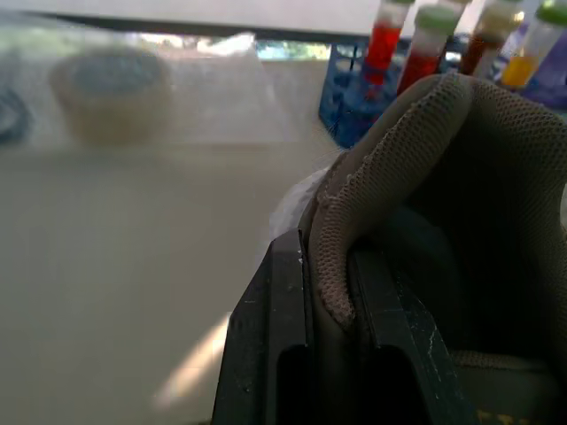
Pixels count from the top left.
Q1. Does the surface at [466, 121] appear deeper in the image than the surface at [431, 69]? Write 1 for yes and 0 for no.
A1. 0

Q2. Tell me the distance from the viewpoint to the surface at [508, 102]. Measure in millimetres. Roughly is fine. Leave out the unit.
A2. 74

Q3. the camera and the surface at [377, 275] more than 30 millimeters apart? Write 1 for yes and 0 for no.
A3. 1

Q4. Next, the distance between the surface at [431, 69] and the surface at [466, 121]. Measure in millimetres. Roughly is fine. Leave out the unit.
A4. 290

